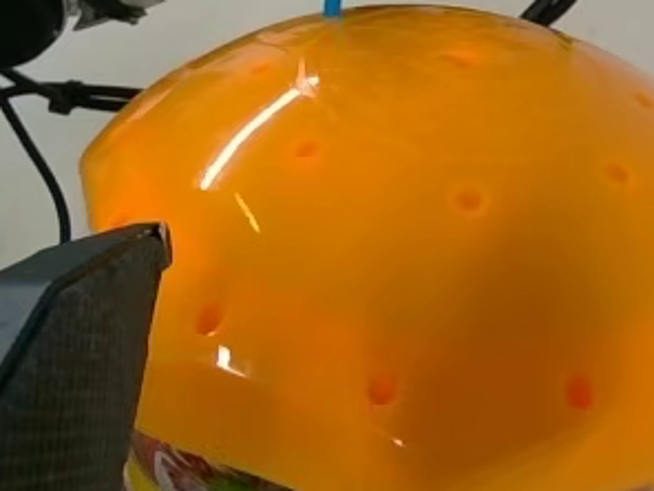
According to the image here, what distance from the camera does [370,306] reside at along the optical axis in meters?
0.134

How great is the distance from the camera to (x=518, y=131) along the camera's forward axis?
15.2 cm

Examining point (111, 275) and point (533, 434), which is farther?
point (533, 434)

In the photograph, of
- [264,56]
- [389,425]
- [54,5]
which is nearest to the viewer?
[389,425]

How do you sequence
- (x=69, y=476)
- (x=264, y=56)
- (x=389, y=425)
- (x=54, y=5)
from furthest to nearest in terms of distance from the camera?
(x=54, y=5), (x=264, y=56), (x=389, y=425), (x=69, y=476)

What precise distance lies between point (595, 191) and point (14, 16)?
0.252 m

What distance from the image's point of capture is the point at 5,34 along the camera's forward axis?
1.089 ft

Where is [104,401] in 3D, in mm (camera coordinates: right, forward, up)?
(-21, 87, -15)

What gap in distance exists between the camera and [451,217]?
0.456 ft

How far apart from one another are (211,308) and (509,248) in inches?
1.90

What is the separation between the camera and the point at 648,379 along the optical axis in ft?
0.442

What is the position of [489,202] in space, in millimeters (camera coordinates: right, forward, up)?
(26, 140, 7)

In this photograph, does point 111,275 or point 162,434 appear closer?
point 111,275

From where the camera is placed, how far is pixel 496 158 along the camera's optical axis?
147mm

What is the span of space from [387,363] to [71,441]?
0.197 feet

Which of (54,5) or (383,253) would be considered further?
(54,5)

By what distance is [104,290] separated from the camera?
89 millimetres

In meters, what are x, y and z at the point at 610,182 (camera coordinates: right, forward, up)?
(0.049, 0.147, 0.011)

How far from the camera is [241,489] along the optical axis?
0.149 metres

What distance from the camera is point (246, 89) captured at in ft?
0.542

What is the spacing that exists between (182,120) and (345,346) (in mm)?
54

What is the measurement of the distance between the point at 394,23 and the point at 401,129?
0.140ft

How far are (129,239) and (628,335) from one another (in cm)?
7.9
